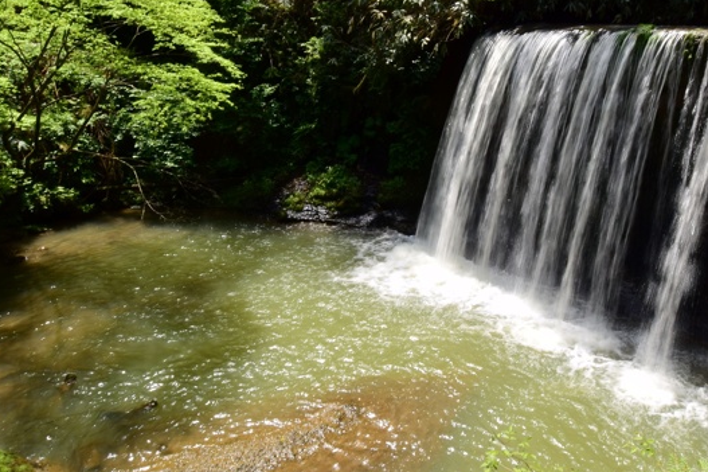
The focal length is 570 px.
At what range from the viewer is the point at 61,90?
10.2m

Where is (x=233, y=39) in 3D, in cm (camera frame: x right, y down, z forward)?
(-247, -411, 1165)

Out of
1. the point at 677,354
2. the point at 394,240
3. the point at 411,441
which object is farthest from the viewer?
the point at 394,240

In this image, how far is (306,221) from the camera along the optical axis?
10338mm

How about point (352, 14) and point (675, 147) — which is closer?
point (675, 147)

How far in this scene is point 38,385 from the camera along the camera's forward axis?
5761 millimetres

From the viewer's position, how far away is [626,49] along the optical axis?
6635 mm

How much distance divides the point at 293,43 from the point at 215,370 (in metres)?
7.50

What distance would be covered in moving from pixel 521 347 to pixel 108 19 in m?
8.79

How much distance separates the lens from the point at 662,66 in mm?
6274

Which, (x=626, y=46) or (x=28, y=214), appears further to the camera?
(x=28, y=214)

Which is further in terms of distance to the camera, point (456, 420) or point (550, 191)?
point (550, 191)

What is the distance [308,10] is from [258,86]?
1951 mm

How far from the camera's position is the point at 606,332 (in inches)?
261

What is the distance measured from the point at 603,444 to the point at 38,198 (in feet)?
29.3

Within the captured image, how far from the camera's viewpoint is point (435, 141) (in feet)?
33.2

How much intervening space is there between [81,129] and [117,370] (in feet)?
16.0

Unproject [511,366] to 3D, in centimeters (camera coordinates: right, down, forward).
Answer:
(165, 132, 595)

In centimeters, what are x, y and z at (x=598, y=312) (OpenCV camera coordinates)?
(305, 92, 696)

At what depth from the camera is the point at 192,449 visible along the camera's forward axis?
16.2 feet

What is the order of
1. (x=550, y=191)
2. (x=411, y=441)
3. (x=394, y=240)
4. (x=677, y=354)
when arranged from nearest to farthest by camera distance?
(x=411, y=441), (x=677, y=354), (x=550, y=191), (x=394, y=240)

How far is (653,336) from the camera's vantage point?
6319 mm

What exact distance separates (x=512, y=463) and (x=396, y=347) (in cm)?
198
